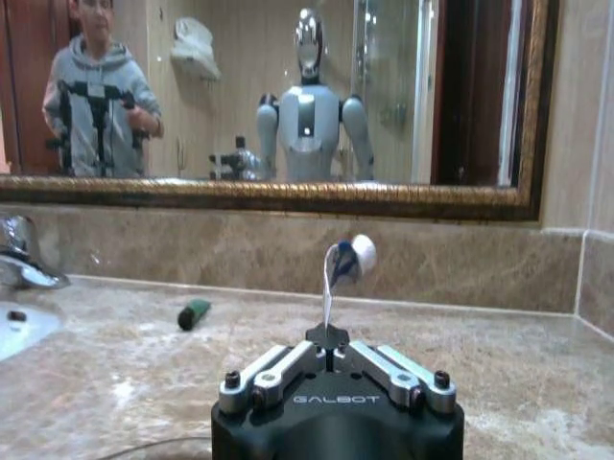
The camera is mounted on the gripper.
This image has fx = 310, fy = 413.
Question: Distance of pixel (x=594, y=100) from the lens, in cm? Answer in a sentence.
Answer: From where the picture was taken, pixel (x=594, y=100) is about 54.5 cm away.

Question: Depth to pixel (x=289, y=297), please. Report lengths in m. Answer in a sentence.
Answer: From where the picture was taken, pixel (x=289, y=297) is about 0.644 m away.

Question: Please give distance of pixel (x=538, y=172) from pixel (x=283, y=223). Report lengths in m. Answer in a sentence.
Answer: From pixel (x=538, y=172) to pixel (x=283, y=223) it is 0.485 m.

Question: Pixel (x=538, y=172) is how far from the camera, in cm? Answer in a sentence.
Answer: The distance between the lens and pixel (x=538, y=172) is 56.7 cm.

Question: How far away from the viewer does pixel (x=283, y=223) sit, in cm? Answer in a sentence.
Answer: From where the picture was taken, pixel (x=283, y=223) is about 65.4 cm away.

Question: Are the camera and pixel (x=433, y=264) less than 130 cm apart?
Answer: yes

